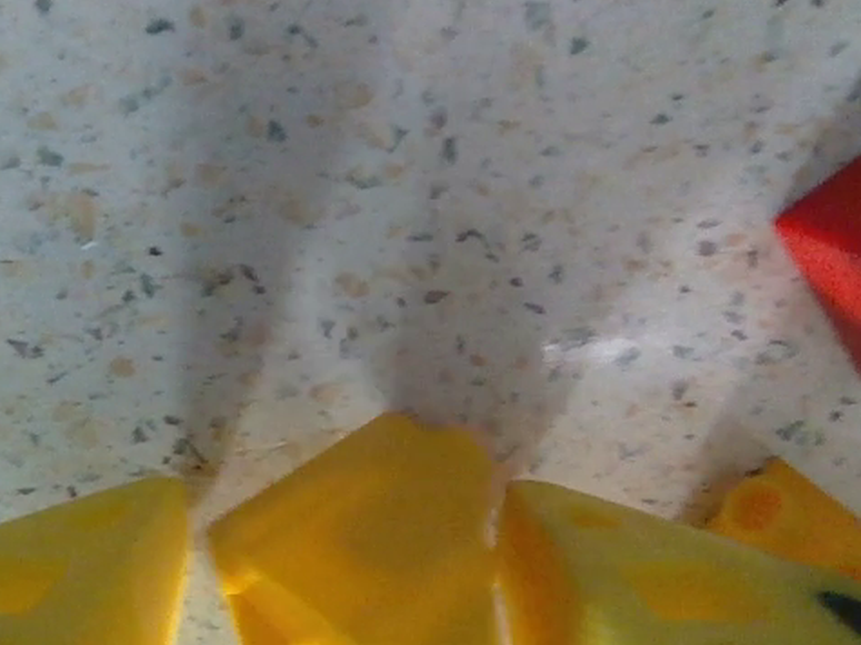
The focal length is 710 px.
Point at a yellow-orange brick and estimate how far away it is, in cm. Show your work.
Location: (368, 549)
Edge pixels: (215, 565), (494, 551)
Apparent size = sqrt((494 - 215)**2 + (565 - 551)**2) = 279 px
Real size ~ 3.2 cm
Depth = focal length * real size / apparent size = 710 * 3.2 / 279 = 8.1 cm
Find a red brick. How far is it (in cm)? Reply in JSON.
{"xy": [858, 278], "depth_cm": 8.4}
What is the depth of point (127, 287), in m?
0.085
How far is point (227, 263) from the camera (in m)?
0.086
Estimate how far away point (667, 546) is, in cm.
7.0
